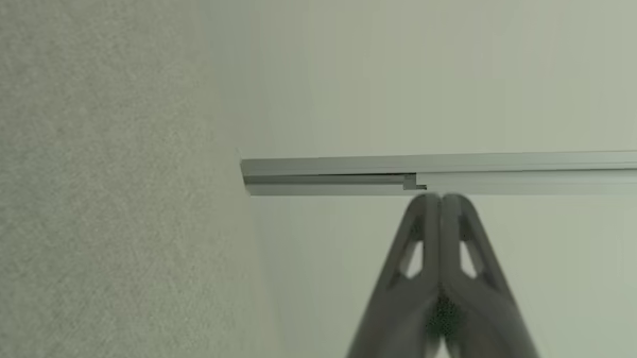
In this picture, how far from the camera is the point at column 329, row 355? Tell me briefly.
About 84.4 cm from the camera.

I want to know how far the point at column 65, row 184 is from the camera. Tell me briefly.
Close to 22.9 cm.

The point at column 78, row 306 further away than the point at column 294, row 109? Write 1 for yes and 0 for no.
0

